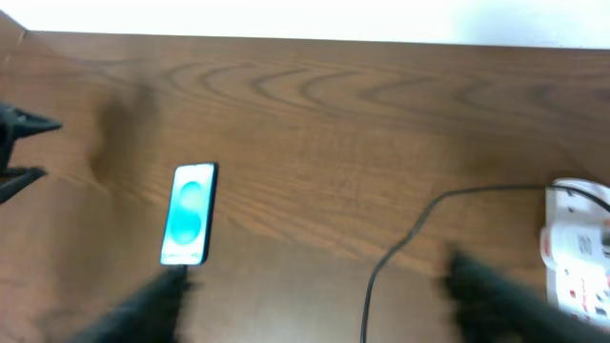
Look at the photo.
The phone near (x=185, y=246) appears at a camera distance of 46.0 cm.
